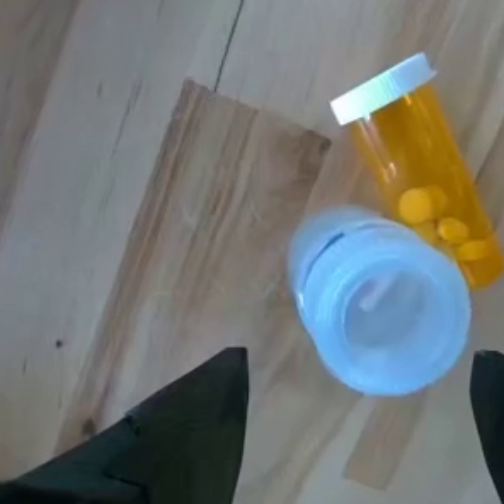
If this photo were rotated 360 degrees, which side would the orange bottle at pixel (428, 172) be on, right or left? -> Right
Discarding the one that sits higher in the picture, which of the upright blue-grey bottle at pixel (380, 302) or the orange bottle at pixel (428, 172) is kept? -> The upright blue-grey bottle
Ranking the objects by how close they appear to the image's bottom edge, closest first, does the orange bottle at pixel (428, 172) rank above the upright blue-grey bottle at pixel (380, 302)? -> No
